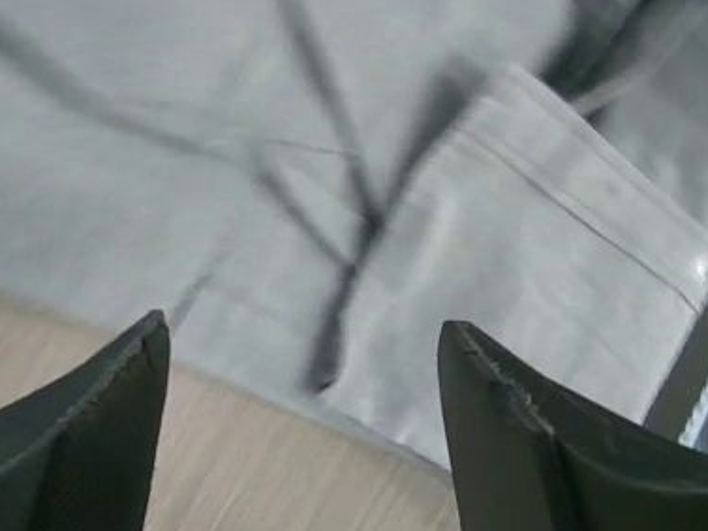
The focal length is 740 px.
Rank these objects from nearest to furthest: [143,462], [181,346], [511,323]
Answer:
[143,462] → [181,346] → [511,323]

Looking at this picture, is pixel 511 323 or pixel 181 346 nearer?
pixel 181 346

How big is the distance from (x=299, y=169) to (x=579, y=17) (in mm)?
140

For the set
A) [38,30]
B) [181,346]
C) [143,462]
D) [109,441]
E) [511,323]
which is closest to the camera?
[109,441]

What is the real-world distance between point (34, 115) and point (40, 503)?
0.534ft

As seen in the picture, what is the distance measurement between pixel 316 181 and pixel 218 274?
0.048 m

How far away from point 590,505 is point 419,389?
0.754 ft

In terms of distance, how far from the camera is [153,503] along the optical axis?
272mm

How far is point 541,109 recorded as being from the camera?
26.3 cm

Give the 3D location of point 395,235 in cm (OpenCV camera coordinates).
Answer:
(1.5, -1.2, 28.1)

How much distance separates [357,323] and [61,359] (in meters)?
0.108

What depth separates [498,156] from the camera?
0.895 ft

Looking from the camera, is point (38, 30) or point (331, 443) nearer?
point (38, 30)

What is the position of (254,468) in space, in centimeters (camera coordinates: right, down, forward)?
(-4.0, 8.1, 29.6)

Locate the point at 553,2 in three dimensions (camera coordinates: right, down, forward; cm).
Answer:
(7.9, -10.4, 29.0)

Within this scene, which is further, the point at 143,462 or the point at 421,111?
the point at 421,111

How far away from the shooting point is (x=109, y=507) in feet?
0.341

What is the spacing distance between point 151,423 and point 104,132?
120 millimetres

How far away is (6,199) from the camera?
0.216 meters

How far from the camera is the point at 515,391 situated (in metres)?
0.104

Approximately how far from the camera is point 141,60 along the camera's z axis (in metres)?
0.220

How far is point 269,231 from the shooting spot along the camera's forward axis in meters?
0.260

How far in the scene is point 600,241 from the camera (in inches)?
12.00
